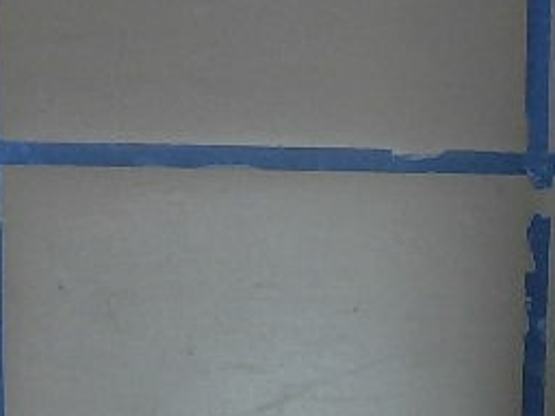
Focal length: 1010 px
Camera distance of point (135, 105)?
approx. 17.9 in

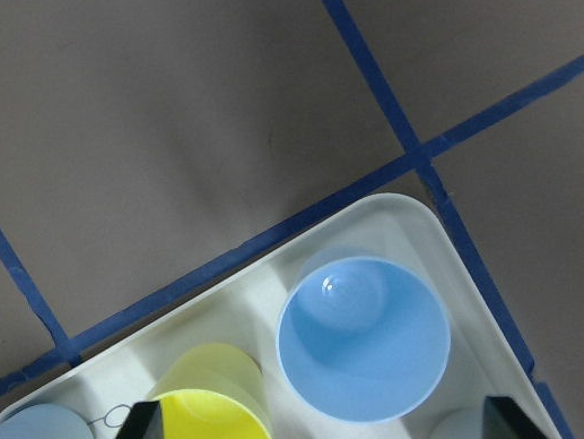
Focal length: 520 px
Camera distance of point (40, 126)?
approx. 11.6 in

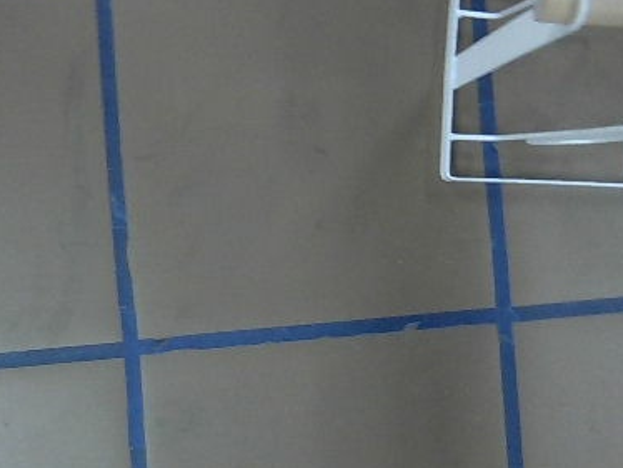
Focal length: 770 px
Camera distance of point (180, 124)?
approx. 19.0 in

